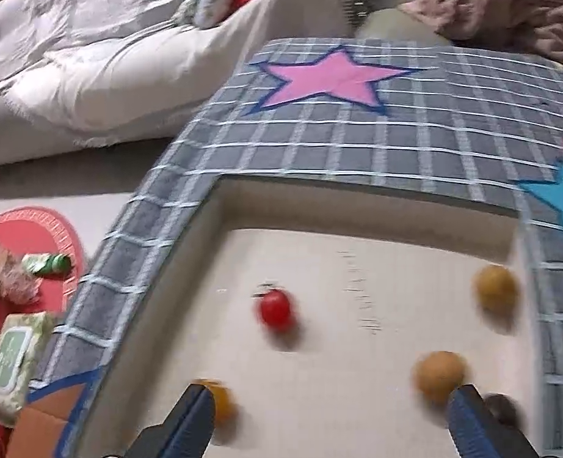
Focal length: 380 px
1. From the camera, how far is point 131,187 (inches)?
Around 51 in.
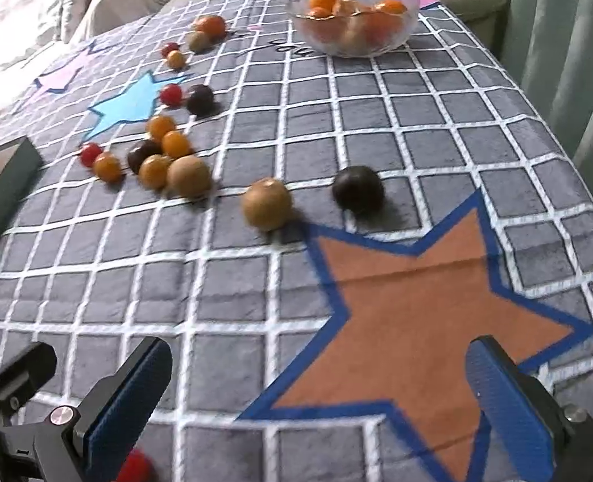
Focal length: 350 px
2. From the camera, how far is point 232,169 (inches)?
Around 9 in.
